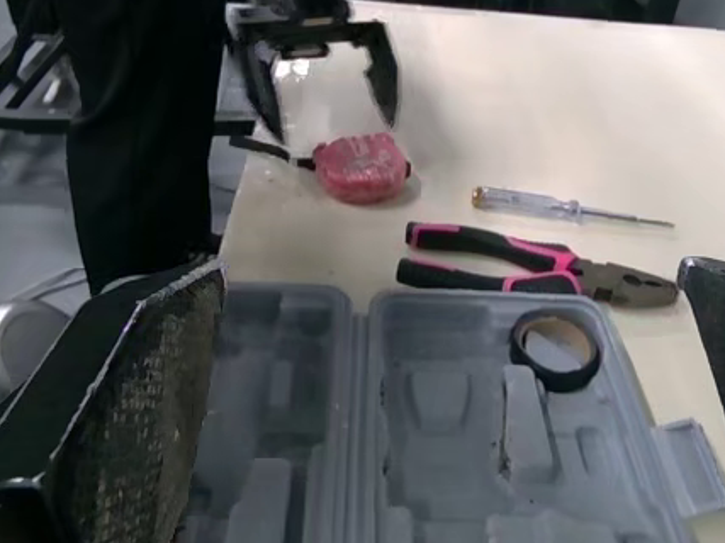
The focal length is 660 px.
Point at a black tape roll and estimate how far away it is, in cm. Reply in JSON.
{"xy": [562, 326], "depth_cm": 32.7}
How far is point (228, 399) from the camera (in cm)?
28.1
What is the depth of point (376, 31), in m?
0.438
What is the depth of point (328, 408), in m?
0.276
